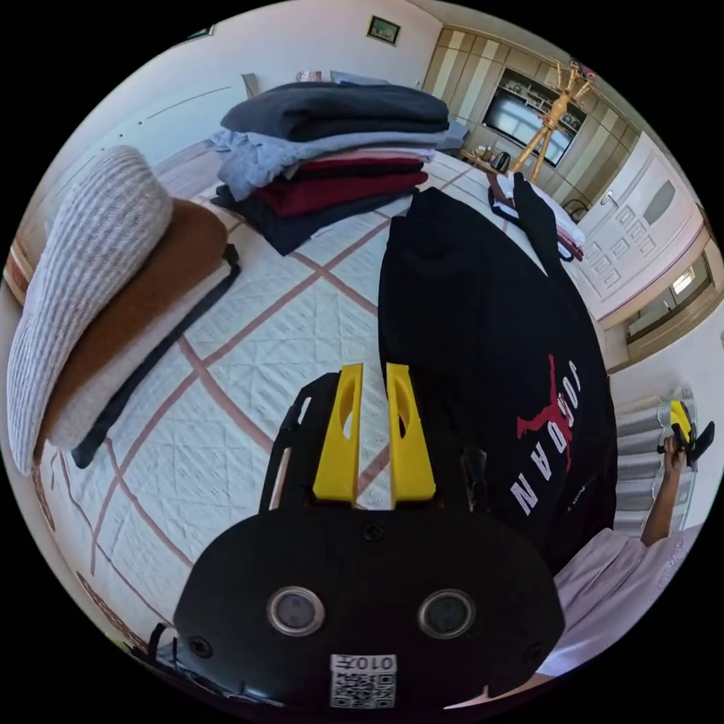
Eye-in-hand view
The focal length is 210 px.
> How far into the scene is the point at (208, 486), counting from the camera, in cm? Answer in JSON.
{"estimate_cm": 15.2}
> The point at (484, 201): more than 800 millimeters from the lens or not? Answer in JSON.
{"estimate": false}
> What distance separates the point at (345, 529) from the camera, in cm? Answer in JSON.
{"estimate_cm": 4.7}
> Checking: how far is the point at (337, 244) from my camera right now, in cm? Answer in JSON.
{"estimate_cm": 27.4}
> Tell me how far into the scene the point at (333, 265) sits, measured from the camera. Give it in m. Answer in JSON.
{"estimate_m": 0.258}
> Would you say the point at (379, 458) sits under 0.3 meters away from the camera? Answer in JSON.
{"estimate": true}
